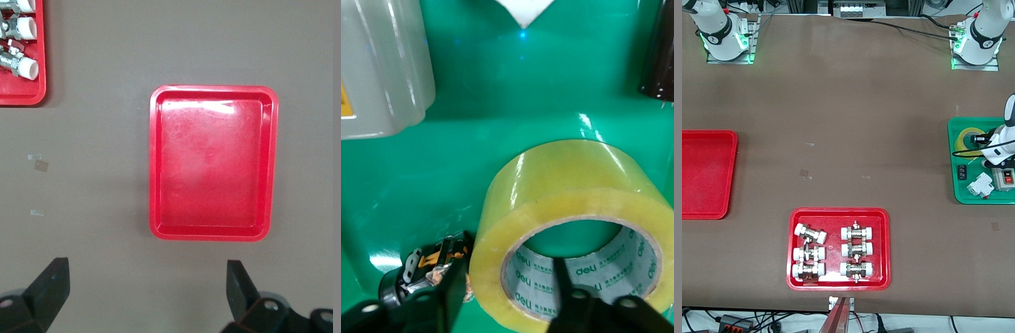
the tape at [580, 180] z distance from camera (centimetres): 11
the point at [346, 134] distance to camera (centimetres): 10
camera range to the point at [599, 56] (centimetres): 12
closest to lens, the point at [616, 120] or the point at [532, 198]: point at [532, 198]
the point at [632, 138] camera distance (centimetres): 14
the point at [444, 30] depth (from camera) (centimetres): 12
